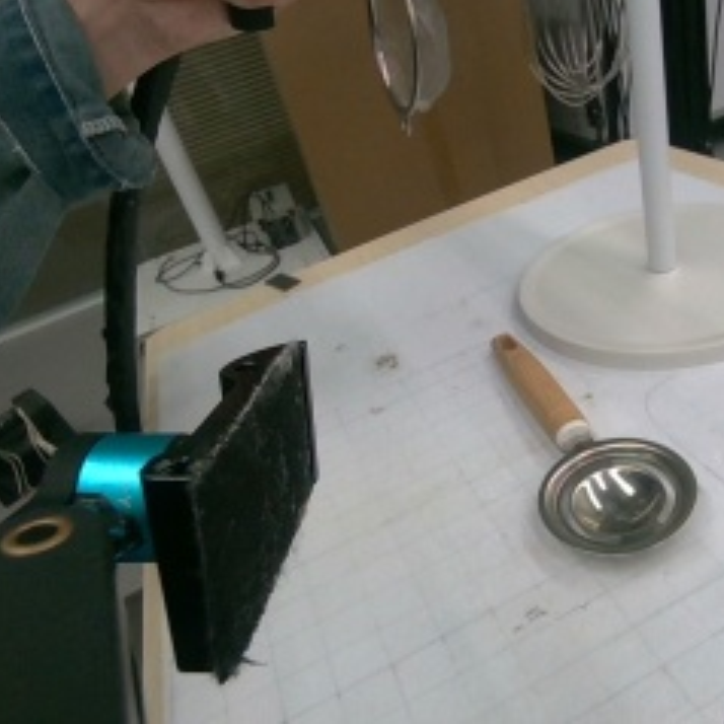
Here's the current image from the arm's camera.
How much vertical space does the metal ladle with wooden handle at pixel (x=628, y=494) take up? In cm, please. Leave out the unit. 2.0
